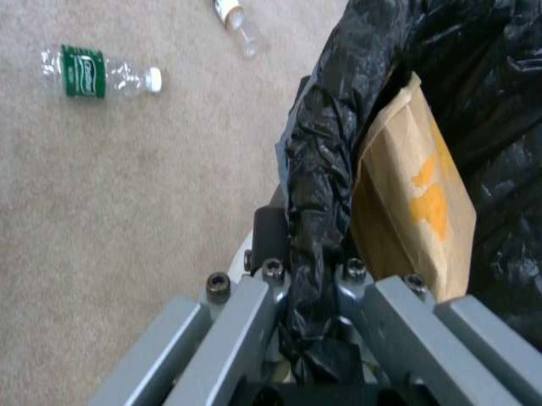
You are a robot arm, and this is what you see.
The real-world distance between the surface at column 214, row 265 and the green-labelled bottle at column 96, row 73 is approximately 29.2 centimeters.
The z-distance from the camera to the green-labelled bottle at column 96, row 73 is 42.2 centimeters.
The distance between the lens and the surface at column 140, row 79 is 48.4 centimeters.
For the surface at column 94, row 106 versus the surface at column 16, row 190, the deeper object is the surface at column 94, row 106.
